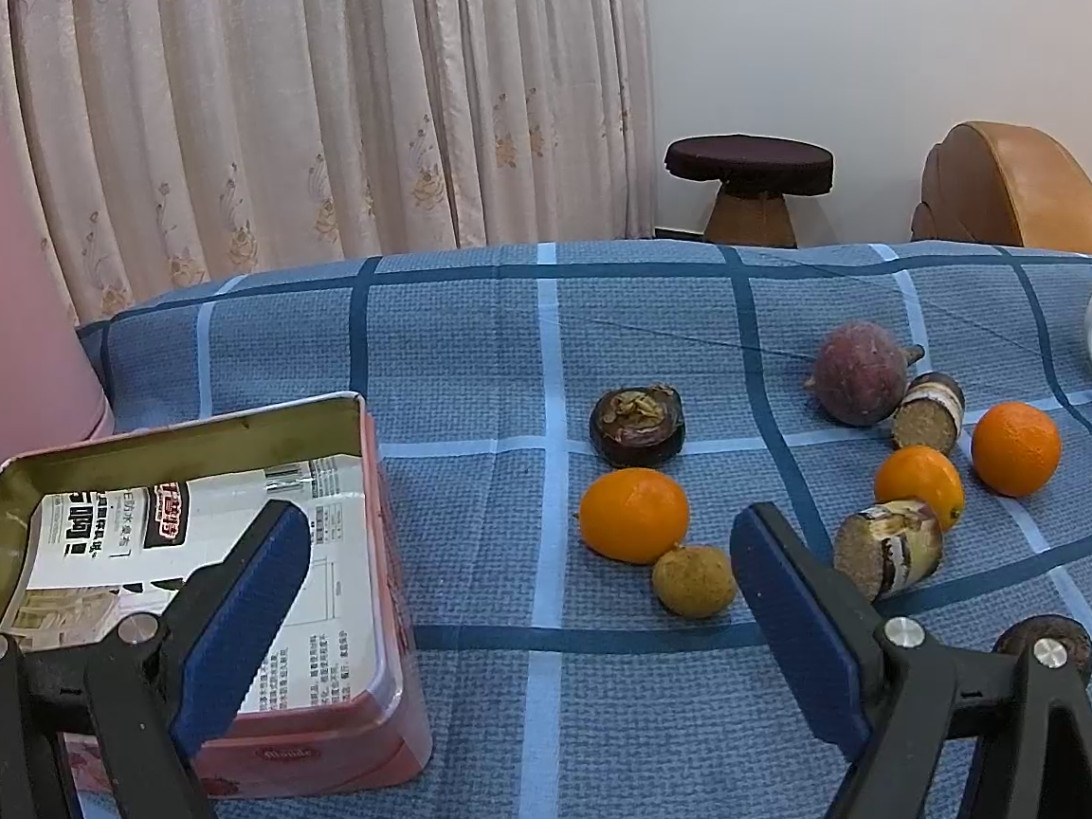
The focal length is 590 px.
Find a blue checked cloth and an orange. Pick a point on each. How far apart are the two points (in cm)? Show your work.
Blue checked cloth: pixel (629, 762), depth ~ 13.0 cm
Orange: pixel (634, 514), depth ~ 19.2 cm
Difference in the image plane ~ 5.9 cm
Depth difference = 19.2 - 13.0 = 6.2 cm
Total distance = sqrt(difference in the image plane**2 + depth difference**2) = sqrt(5.9**2 + 6.2**2) = 8.6 cm
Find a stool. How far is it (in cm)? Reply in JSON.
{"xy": [755, 167], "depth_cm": 173.5}
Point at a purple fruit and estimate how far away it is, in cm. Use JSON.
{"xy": [855, 381], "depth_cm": 23.4}
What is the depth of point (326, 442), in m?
0.250
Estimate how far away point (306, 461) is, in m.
0.252
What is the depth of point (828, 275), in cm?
29.4
